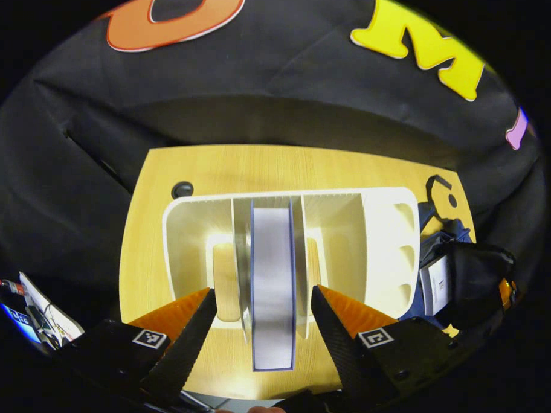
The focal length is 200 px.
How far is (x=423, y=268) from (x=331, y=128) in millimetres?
417

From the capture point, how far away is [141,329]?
0.188 ft

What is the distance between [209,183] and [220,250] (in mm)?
174

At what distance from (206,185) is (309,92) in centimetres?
30.7

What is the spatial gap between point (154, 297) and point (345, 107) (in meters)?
0.581

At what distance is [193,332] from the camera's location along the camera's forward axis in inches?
3.21

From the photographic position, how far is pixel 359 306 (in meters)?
0.101

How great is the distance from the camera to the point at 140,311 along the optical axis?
266 mm

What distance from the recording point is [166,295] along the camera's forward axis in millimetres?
293

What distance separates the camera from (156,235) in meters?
0.339

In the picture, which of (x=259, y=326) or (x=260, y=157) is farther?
(x=260, y=157)

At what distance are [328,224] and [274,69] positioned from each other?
33.2 centimetres

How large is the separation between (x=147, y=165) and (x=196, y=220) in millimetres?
313

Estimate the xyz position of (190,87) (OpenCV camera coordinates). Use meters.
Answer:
(-0.155, -0.257, 0.267)

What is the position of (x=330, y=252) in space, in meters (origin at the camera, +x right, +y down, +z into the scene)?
(0.106, 0.098, 0.343)

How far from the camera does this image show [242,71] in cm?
24.8

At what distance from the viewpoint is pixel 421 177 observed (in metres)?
0.463

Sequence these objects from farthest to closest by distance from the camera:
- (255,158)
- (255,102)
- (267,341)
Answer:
(255,158)
(255,102)
(267,341)

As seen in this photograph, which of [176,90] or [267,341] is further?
[176,90]

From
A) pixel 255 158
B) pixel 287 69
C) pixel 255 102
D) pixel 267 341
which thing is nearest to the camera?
pixel 267 341

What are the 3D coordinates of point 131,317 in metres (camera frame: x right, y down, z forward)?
(-0.306, 0.272, 0.253)

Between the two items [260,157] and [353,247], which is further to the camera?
[260,157]

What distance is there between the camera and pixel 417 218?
0.718 ft
